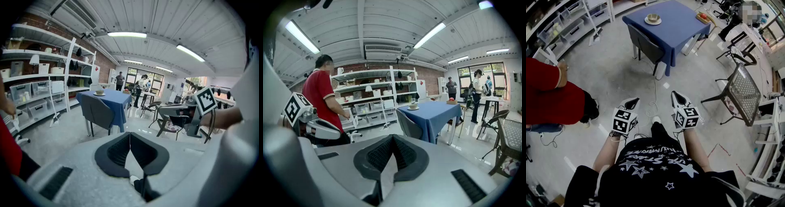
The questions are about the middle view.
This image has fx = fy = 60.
**Question:** Looking at this photo, is point (407, 128) or the saucer @ (410, 109) farther from where the picture was taken?
**Answer:** the saucer @ (410, 109)

**Question:** Distance from camera to point (355, 67): does it exceed 4 m? Write 1 for yes and 0 for no.
**Answer:** 0

**Question:** How far does the camera sit from point (392, 83)?
**Answer:** 1.97 m

**Question:** For this image, is the camera closer to point (354, 123) or not, when compared with point (424, 121)? Write 1 for yes and 0 for no.
**Answer:** 0

**Question:** what depth is point (370, 60) at
**Answer:** 2.14 m

